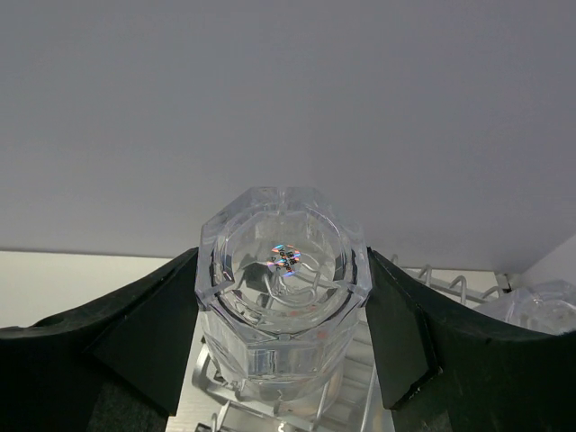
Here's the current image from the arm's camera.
The camera sees the surface at (62, 138) at a depth of 0.34 m.
Relative to the camera, the surface at (460, 204) sits at a depth of 0.41 m.
Of the surface at (516, 29) and the surface at (393, 351), nearest the camera position is the surface at (393, 351).
Measured from the camera, the closer of the surface at (175, 185) and the surface at (478, 335) is the surface at (478, 335).
The distance of the surface at (516, 29) from the surface at (62, 138) is about 0.40 m.
From the viewpoint of this photo, the surface at (357, 217) is 0.44 m away.
The straight-line distance between the surface at (478, 335) and the surface at (393, 351) is 0.05 m.
